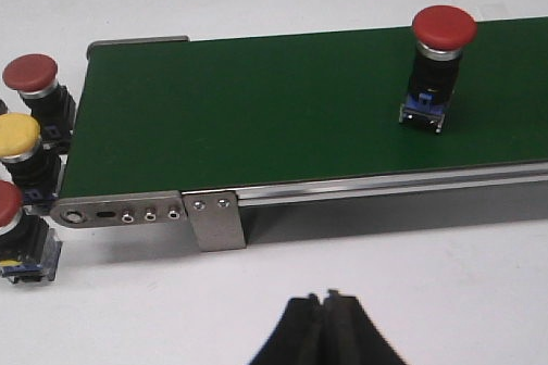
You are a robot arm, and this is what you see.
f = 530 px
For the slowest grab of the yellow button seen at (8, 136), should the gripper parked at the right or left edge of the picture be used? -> right
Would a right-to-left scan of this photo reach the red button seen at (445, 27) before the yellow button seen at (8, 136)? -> yes
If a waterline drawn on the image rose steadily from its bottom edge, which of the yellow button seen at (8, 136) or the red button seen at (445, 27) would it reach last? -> the red button
